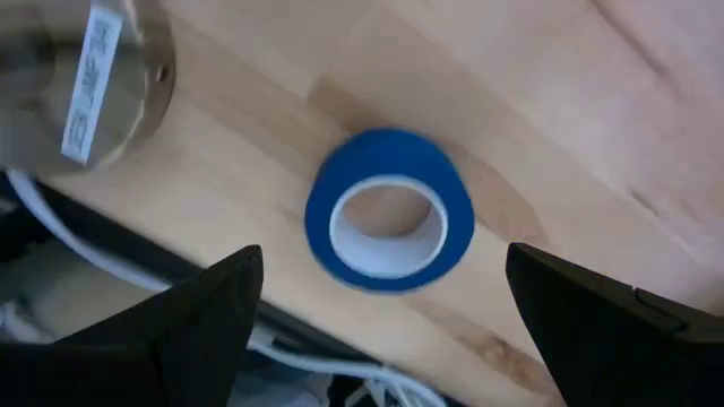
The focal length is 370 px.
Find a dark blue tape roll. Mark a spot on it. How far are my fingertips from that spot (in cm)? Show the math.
Where the fingertips would meet: at (396, 265), depth ~ 10.9 cm
Dark blue tape roll: at (386, 152), depth ~ 13.0 cm
Ahead = object depth - fingertip depth = 13.0 - 10.9 = 2.1 cm
Right of the fingertips ~ -0.1 cm
Down from the fingertips ~ -3.6 cm
Total distance = sqrt(ahead**2 + right**2 + down**2) = sqrt(2.1**2 + (-0.1)**2 + (-3.6)**2) = 4.2 cm
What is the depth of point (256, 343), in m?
0.199
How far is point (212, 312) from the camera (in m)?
0.075
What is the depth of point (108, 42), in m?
0.112
